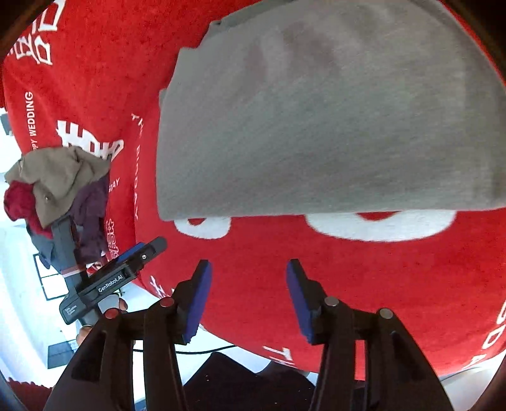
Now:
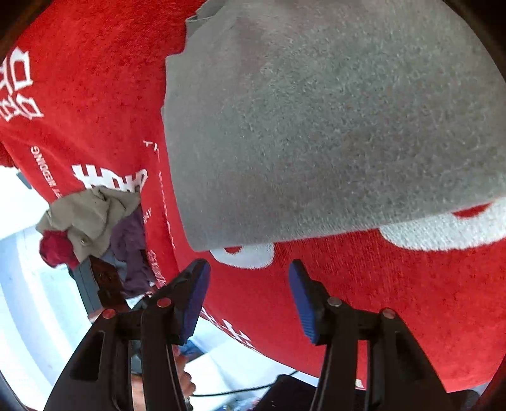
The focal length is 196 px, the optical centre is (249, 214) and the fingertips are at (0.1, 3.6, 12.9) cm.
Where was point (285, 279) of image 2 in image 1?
[237, 252]
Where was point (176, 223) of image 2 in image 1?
[149, 195]
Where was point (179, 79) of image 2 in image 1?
[186, 71]
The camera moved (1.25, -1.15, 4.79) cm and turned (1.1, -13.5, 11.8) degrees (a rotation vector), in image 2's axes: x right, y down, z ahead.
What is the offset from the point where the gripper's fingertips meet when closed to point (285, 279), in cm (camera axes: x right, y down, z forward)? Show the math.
Same point in image 1: (237, 252)
Lens distortion: too large to triangulate
Depth ≈ 16.7 cm
Right of the camera ≈ 3.2 cm
Down from the camera ≈ 5.8 cm
From the fingertips = (right, down, depth) - fingertips = (3.2, 5.8, 16.7) - (0.1, 3.6, 12.9) = (3.1, 2.2, 3.8) cm
Is that point where the fingertips would close? no
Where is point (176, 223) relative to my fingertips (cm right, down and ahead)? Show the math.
Same point in image 1: (149, 195)
Lens distortion: too large to triangulate
Depth ≈ 33.7 cm
Right of the camera ≈ -13.1 cm
Down from the camera ≈ 1.8 cm
From the fingertips = (right, down, depth) - fingertips = (-13.1, 1.8, 33.7) - (0.1, 3.6, 12.9) = (-13.2, -1.8, 20.8) cm
Is that point where the fingertips would close? no
